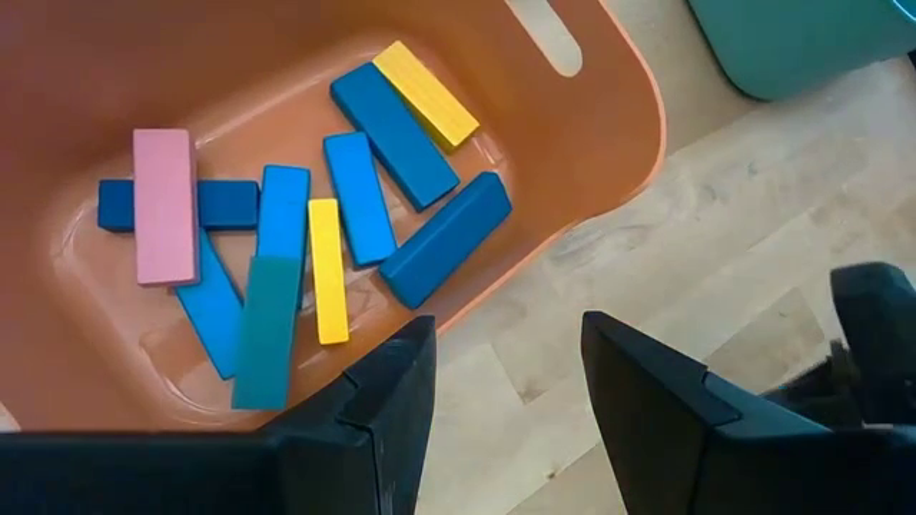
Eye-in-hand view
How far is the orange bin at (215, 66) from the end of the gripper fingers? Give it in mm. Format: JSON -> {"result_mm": 215}
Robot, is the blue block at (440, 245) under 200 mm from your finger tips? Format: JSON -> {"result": true}
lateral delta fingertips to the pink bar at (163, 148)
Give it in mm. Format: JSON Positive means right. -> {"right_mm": -153}
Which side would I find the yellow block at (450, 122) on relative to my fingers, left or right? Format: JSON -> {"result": "left"}
